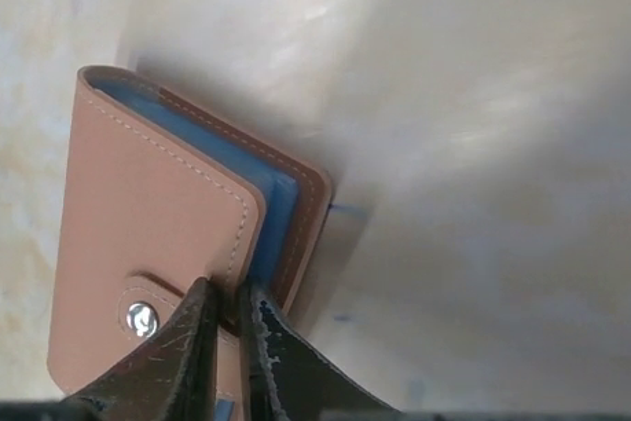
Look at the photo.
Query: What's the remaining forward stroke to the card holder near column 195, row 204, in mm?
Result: 11 mm
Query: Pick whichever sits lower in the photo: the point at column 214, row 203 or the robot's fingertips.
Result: the robot's fingertips
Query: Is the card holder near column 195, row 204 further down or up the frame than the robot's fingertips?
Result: up
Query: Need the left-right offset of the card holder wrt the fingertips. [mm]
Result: 8 mm left
